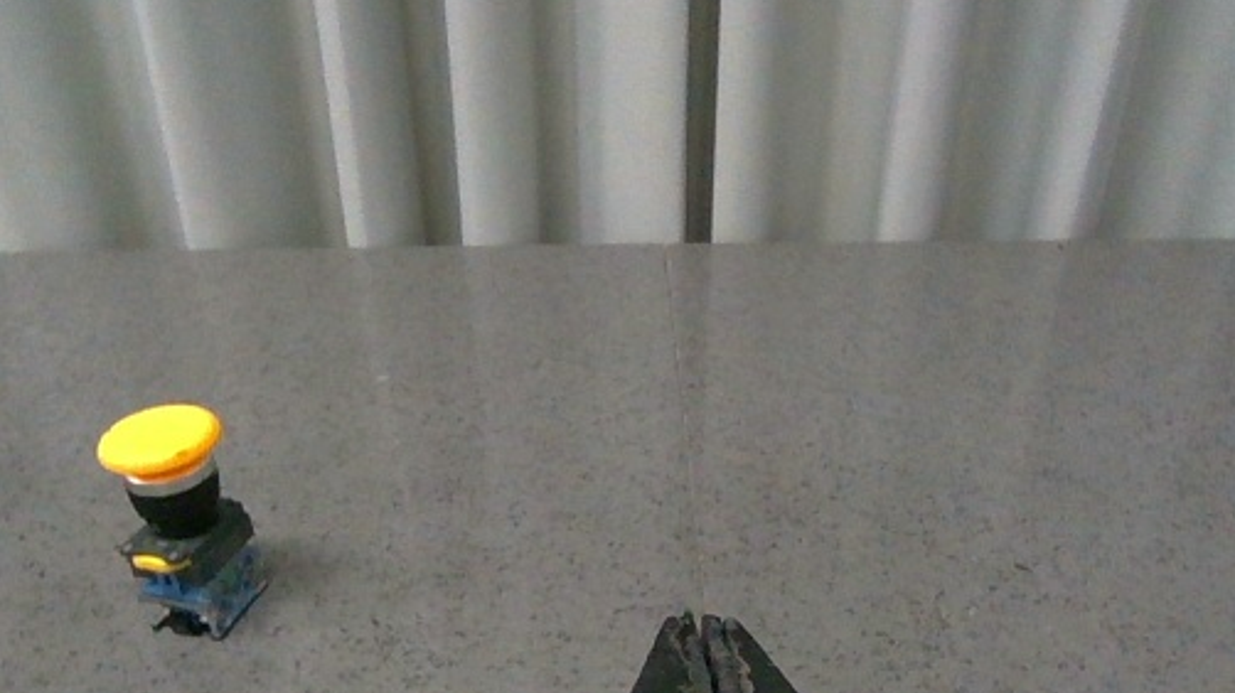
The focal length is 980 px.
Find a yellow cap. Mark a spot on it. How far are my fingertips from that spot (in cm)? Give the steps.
Where the fingertips would meet: pixel (663, 646), depth: about 10.0 cm
Yellow cap: pixel (168, 441), depth: about 31.8 cm
Forward = object depth - fingertip depth = 31.8 - 10.0 = 21.8 cm
Right of the fingertips: about -14.4 cm
Down from the fingertips: about -1.8 cm
Distance = sqrt(forward^2 + right^2 + down^2) = sqrt(21.8^2 + (-14.4)^2 + (-1.8)^2) = 26.2 cm
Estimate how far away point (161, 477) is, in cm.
31.5
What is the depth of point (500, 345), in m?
0.552
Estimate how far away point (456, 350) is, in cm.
54.7
